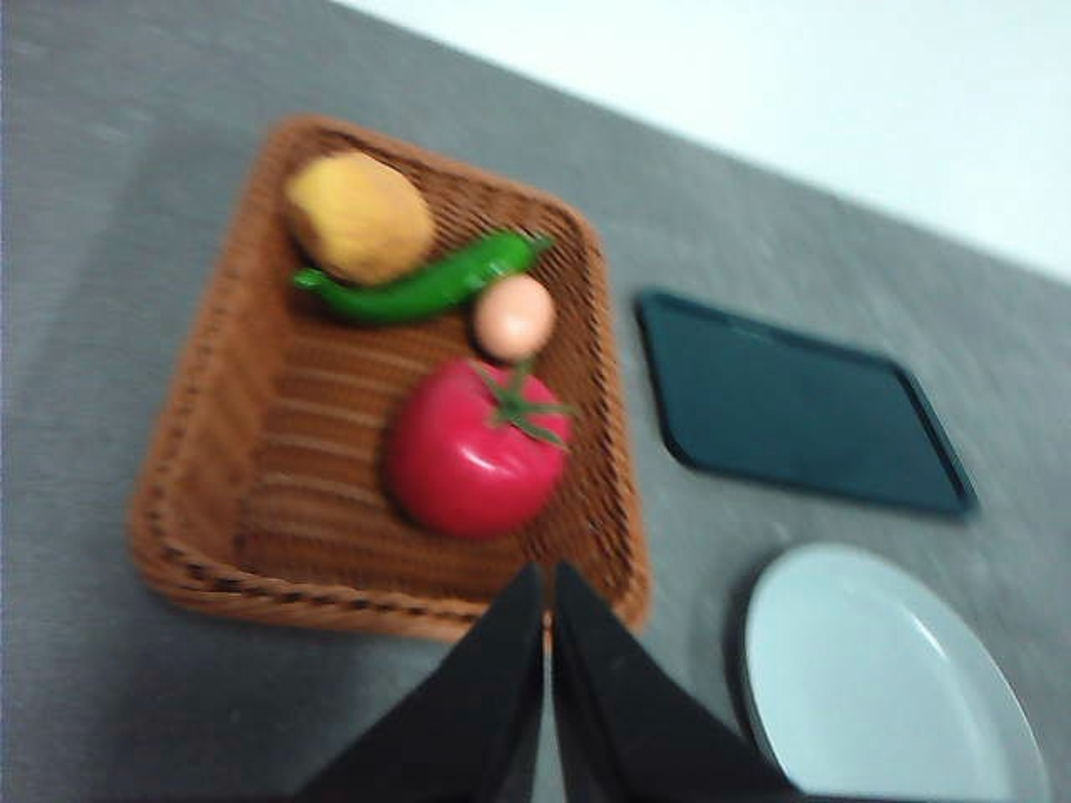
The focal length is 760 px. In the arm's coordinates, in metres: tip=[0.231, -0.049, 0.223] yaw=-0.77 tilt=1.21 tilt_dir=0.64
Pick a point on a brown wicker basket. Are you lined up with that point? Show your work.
Brown wicker basket: pixel (216, 487)
Going straight down, the gripper lands: below the image
Error right in the image ≈ -0.073 m
Error up in the image ≈ 0.126 m
Image right, in the arm's axes = (cos(yaw), sin(yaw)) = (cos(-0.77), sin(-0.77)) = (0.718, -0.696)
Image up, in the arm's axes = (-sin(yaw), cos(yaw)) = (0.696, 0.718)
Move = error right × image right + error up × image up = -0.073 × (0.718, -0.696) + 0.126 × (0.696, 0.718) = (0.035, 0.141) m
Target = tip + move = (0.231, -0.049) + (0.035, 0.141) = (0.266, 0.092) m
Distance to move = √(0.035² + 0.141²) = 0.145 m
Lined up (within 0.02 m)? 0.145 ≥ 0.02, so no
